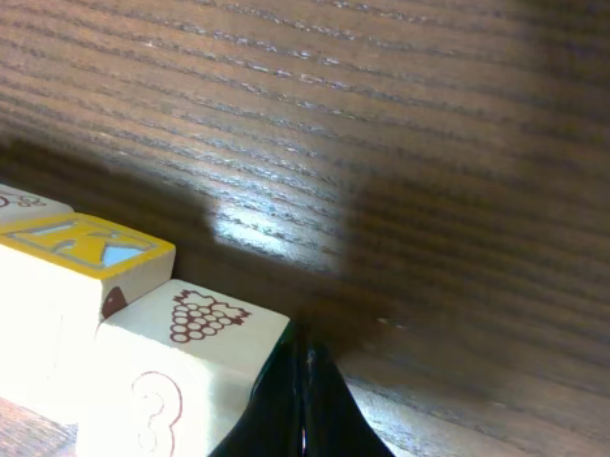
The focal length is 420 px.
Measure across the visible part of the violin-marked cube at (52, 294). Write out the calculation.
Actual size ≈ 4.1 cm
Endpoints: (7, 398), (87, 215)
Apparent size = √((87 − 7)² + (398 − 215)²) = 200 px
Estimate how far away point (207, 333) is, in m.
0.082
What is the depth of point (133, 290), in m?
0.086
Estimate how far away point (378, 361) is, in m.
0.096
